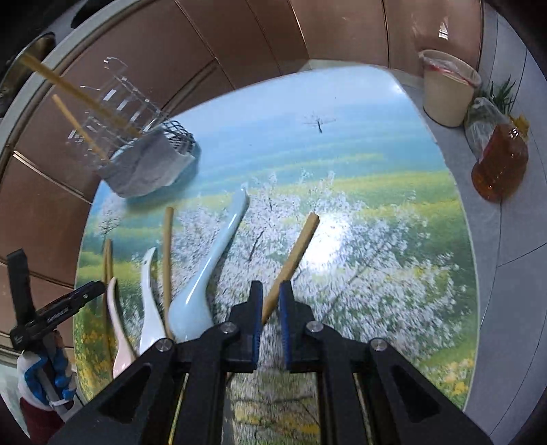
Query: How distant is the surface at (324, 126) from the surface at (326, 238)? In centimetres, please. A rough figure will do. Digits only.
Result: 12
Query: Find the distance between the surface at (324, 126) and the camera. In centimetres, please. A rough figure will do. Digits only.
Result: 19
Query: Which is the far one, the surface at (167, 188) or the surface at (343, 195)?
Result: surface at (167, 188)
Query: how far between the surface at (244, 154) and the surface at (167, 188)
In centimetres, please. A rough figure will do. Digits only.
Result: 11
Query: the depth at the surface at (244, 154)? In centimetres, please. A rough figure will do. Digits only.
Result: 21
